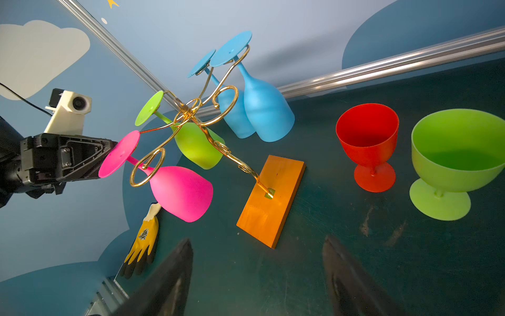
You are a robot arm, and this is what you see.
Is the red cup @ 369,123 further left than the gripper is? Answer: no
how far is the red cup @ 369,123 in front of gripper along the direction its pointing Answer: It's 240 millimeters.
